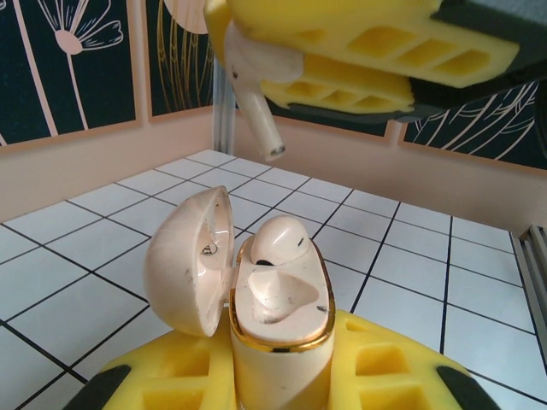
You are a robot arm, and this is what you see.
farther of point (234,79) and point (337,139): point (337,139)
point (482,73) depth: 7.5 cm
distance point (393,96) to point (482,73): 2.5 cm
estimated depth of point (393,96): 9.7 cm
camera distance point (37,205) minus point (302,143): -29.4 cm
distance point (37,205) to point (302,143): 55.8 cm
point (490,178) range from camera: 66.6 cm
